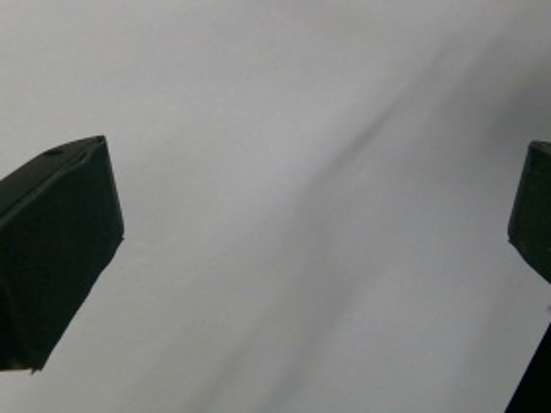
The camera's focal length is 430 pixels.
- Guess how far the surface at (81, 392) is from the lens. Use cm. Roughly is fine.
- Approx. 16 centimetres
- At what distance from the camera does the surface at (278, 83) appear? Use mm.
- Approx. 241 millimetres
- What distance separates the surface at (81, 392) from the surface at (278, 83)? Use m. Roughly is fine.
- Approx. 0.18 metres
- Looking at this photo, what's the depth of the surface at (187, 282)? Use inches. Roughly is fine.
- Approx. 7 inches
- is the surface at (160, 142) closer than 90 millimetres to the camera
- No
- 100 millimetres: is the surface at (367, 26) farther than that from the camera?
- Yes
